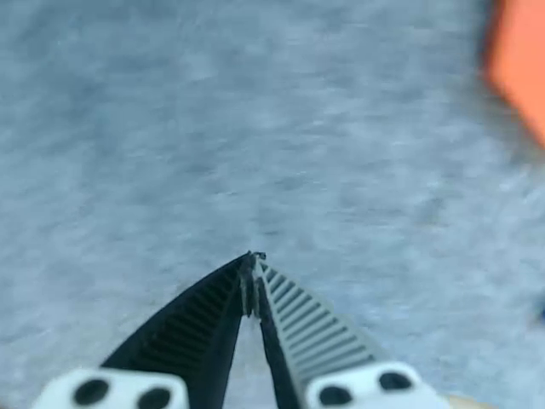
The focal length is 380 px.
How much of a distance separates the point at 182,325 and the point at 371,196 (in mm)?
88

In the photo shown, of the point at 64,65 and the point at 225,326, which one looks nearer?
the point at 225,326

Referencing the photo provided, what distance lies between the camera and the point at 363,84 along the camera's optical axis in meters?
0.130

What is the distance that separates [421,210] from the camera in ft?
0.494

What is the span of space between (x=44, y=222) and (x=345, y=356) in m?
0.134

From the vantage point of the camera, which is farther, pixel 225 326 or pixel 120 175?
pixel 120 175

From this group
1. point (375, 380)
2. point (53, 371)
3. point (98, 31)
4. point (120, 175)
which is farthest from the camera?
point (53, 371)

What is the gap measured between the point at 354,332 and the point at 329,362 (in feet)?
0.035

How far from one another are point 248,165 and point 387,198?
0.180 ft

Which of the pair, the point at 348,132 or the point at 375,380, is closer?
the point at 375,380

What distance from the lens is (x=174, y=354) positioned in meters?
0.084

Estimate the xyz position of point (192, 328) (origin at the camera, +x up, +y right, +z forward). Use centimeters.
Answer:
(-3.0, -1.9, 9.2)

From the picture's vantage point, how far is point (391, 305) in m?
0.172

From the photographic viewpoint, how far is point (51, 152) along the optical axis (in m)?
0.143

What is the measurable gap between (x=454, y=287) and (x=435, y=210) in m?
0.040

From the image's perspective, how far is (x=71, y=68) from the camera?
0.426 ft

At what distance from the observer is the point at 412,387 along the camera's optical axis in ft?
0.234

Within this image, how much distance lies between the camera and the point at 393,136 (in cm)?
13.8

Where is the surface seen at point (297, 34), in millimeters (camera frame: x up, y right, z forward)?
(54, 8, 124)

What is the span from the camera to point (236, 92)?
5.20 inches

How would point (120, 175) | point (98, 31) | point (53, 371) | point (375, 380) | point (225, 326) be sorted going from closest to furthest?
point (375, 380)
point (225, 326)
point (98, 31)
point (120, 175)
point (53, 371)

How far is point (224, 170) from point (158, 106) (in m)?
0.032

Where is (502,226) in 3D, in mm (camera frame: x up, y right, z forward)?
(-8, 91, 153)
